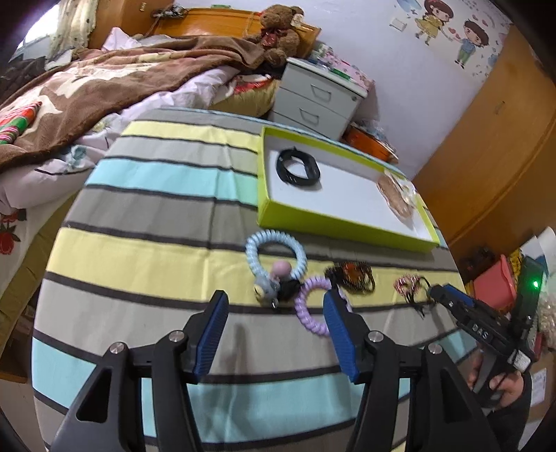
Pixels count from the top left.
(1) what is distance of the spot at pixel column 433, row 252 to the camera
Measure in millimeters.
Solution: 292 millimetres or so.
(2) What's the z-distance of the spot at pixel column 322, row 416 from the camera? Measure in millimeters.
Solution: 117 millimetres or so.
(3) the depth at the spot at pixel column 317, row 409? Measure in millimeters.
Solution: Depth: 120 millimetres.
